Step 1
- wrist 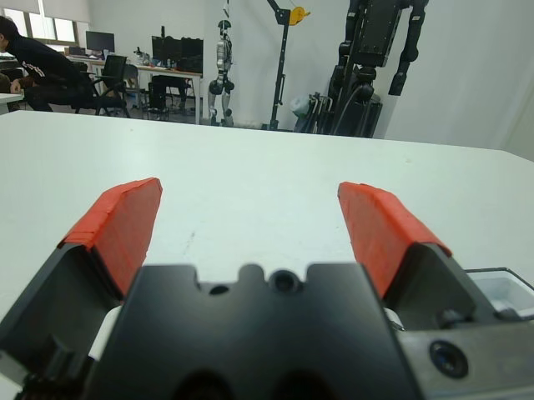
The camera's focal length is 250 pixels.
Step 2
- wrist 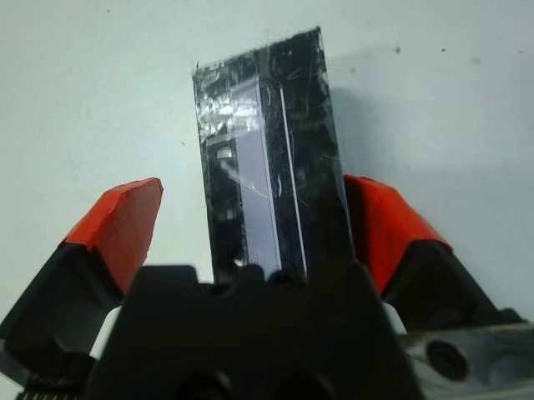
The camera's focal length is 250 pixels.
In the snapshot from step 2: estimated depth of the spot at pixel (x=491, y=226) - 8.6 cm
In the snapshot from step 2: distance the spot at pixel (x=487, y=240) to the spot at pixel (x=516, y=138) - 3.7 cm
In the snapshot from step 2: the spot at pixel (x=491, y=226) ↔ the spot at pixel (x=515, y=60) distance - 6.1 cm
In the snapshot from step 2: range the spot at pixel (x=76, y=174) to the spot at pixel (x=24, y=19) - 14.8 cm
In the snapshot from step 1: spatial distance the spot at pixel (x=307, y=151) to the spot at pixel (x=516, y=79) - 376.6 cm
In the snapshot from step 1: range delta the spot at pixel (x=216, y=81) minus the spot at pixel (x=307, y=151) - 317.6 cm
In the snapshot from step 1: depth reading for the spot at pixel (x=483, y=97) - 277.5 cm
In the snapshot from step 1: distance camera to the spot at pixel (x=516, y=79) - 265.2 cm
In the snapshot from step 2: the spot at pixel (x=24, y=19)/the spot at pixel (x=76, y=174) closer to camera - the spot at pixel (x=76, y=174)
